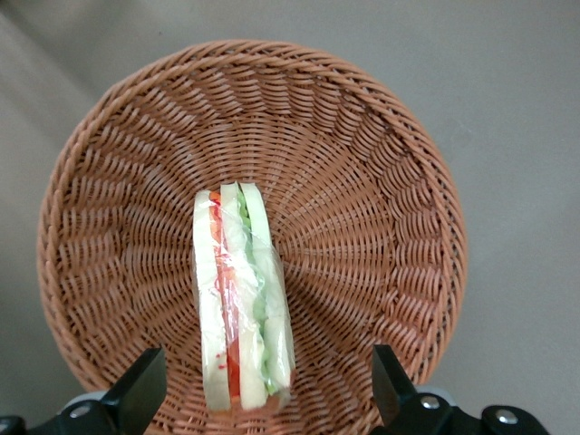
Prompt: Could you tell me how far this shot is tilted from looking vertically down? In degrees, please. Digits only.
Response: 3

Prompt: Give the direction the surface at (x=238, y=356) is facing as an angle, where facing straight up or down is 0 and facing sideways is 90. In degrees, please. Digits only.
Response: 16

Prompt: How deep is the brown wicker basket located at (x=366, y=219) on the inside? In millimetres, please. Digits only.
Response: 45

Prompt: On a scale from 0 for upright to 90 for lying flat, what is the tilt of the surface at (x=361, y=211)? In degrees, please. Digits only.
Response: 84

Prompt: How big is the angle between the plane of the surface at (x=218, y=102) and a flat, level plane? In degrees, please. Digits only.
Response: 63

